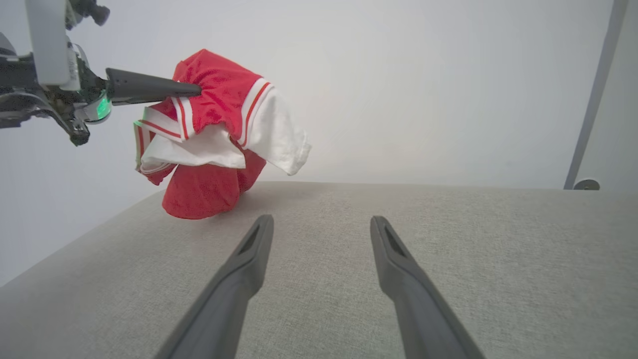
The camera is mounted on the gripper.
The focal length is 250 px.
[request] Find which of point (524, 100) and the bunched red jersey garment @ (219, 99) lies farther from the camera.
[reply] Point (524, 100).
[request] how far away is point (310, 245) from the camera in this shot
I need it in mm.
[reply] 276 mm.
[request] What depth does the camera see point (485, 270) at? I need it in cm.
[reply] 20.7 cm.
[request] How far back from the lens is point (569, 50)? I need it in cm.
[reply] 37.7 cm.
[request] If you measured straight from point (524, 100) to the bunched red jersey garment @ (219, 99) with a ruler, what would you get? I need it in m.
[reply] 0.509 m.
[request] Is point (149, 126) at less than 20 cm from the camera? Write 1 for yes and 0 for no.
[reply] 0
